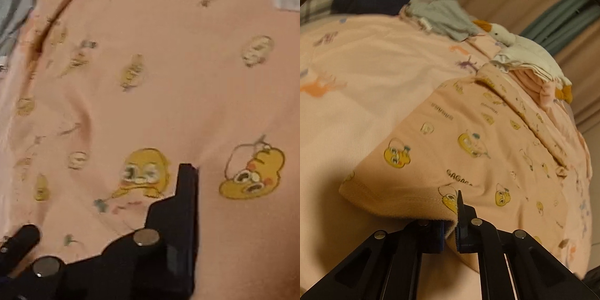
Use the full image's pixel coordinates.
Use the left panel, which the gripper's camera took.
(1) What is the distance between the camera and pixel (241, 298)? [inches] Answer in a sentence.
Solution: In this image, the depth of pixel (241, 298) is roughly 2.8 inches.
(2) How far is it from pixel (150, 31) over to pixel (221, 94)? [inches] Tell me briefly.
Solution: Pixel (150, 31) and pixel (221, 94) sit about 3.1 inches from each other.
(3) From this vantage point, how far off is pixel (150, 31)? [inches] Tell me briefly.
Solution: The depth of pixel (150, 31) is 7.2 inches.
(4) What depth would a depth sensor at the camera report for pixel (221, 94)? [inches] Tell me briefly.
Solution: Pixel (221, 94) is at a depth of 5.0 inches.
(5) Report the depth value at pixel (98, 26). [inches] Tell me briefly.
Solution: The picture puts pixel (98, 26) at a depth of 9.9 inches.
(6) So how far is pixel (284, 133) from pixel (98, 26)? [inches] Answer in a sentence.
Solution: Taking depth into account, pixel (284, 133) and pixel (98, 26) are 7.8 inches apart.
